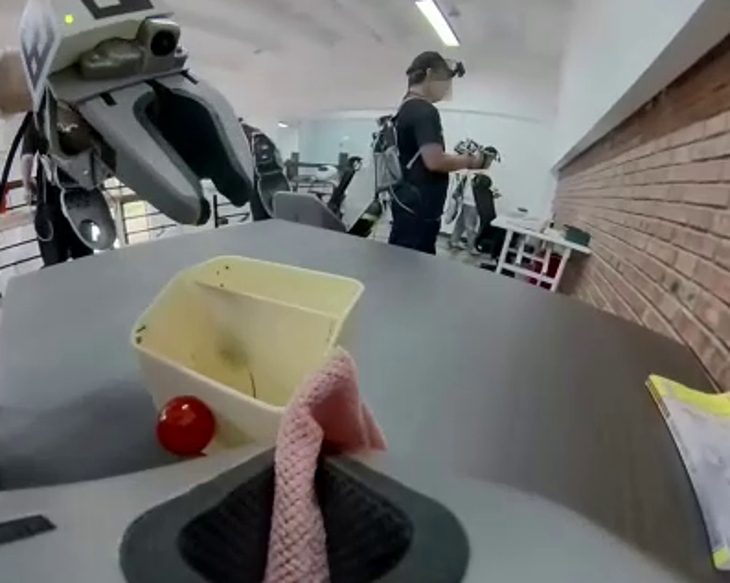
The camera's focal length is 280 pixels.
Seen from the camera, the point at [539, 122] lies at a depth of 154.4in.
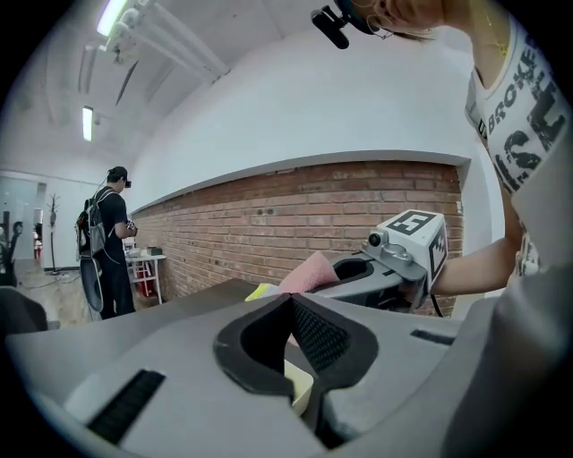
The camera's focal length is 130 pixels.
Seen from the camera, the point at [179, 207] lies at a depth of 48.9in.
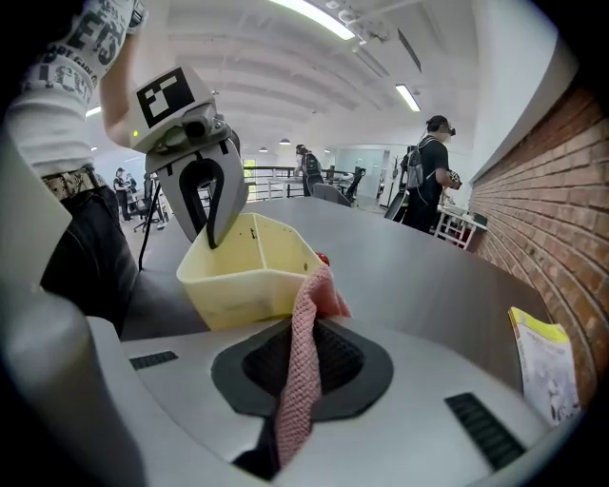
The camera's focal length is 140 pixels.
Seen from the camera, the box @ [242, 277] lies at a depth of 2.9in.
